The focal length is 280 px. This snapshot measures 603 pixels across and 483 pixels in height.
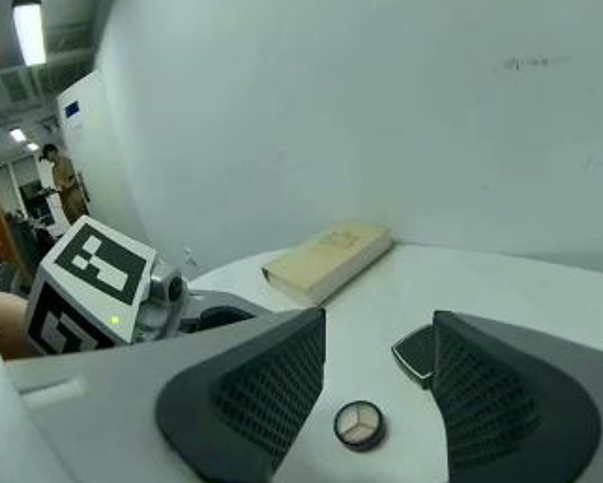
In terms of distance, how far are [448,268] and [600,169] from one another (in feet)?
0.94

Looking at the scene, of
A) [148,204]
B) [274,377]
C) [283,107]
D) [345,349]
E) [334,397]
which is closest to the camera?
[274,377]

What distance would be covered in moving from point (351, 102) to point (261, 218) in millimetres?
543

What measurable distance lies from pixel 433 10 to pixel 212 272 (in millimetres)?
708

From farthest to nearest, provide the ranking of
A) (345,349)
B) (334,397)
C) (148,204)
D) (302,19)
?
(148,204), (302,19), (345,349), (334,397)

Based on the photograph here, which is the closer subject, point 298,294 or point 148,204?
point 298,294

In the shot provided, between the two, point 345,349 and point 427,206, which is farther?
point 427,206

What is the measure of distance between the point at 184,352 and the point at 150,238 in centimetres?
310.1

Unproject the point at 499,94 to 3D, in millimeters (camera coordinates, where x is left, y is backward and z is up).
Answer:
(-276, -298, 204)

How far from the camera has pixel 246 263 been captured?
70.8cm

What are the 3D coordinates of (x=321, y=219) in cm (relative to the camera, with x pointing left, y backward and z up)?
(-4.9, -72.5, 5.4)

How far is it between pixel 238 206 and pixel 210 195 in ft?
0.75

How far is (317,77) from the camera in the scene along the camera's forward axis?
20.61 inches

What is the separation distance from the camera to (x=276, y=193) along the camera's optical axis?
822 millimetres

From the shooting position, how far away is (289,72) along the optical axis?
0.57m

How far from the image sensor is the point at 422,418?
0.836 ft

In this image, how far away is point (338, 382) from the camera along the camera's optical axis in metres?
0.33

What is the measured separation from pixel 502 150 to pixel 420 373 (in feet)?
1.09

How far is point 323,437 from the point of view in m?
0.28

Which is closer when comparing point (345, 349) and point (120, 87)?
point (345, 349)

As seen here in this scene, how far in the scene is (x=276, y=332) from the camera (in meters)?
0.10

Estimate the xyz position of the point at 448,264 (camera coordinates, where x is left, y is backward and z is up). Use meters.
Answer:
(-0.251, -0.451, -0.049)

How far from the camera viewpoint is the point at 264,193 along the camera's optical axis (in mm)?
865
